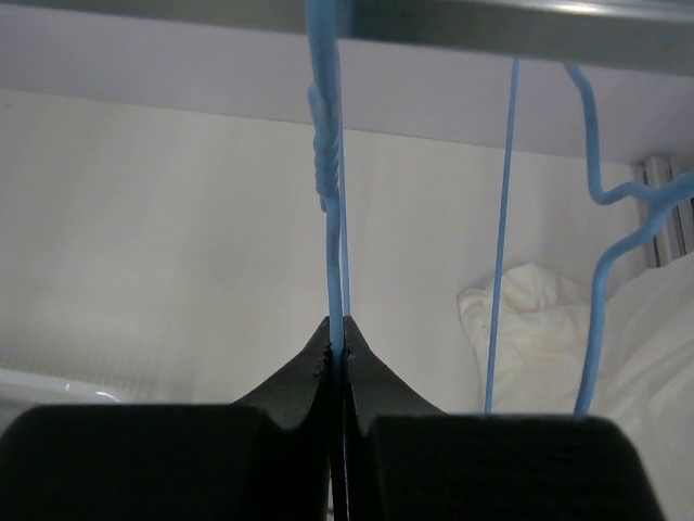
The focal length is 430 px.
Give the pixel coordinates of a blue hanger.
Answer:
[329, 163]

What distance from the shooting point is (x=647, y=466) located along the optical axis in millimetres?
337

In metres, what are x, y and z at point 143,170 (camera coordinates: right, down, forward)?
(-0.288, -0.132, 0.599)

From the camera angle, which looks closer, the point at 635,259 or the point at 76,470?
the point at 76,470

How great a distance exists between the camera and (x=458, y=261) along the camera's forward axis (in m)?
0.559

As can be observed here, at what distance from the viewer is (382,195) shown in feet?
1.931

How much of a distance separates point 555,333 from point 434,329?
140mm

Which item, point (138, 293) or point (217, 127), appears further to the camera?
point (217, 127)

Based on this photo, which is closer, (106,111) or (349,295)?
(349,295)

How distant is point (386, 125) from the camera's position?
1.975 feet

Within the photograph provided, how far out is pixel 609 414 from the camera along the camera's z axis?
0.399 metres

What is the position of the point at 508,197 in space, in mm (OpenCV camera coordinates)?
(221, -92, 581)

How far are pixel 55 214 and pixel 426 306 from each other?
0.518 m

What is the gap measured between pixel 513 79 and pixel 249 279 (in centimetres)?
39.6

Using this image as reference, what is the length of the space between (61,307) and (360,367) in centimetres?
57.3

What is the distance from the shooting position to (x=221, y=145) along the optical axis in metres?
0.612

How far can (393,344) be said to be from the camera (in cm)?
52.4

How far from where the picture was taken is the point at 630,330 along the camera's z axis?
0.439m
